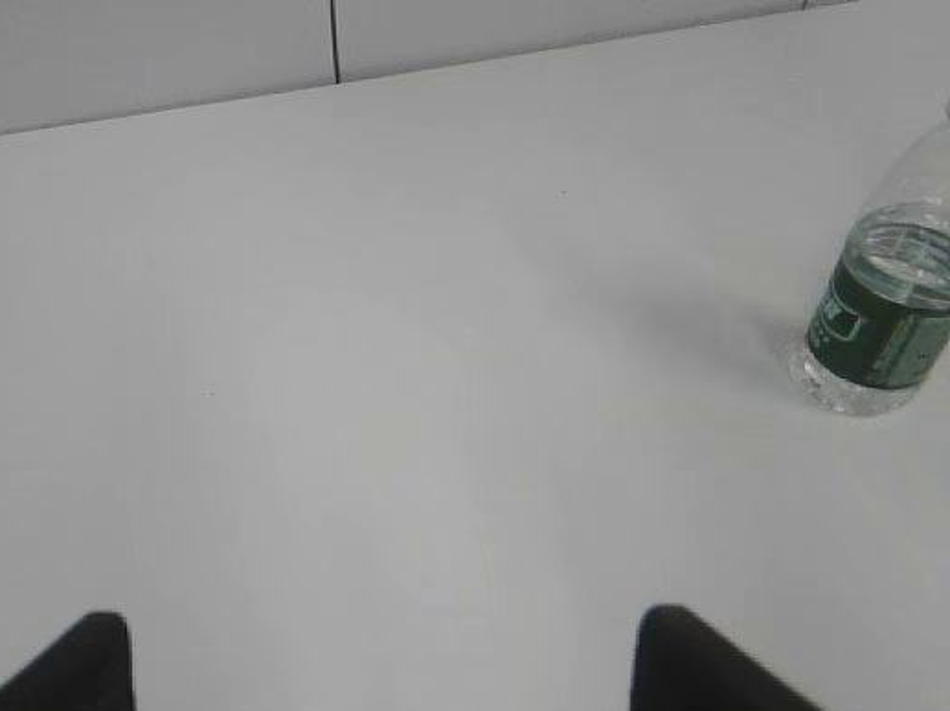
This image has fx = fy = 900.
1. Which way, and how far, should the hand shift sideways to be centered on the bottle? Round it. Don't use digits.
right twenty-two centimetres
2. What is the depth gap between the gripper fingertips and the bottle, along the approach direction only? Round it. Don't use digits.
twenty-nine centimetres
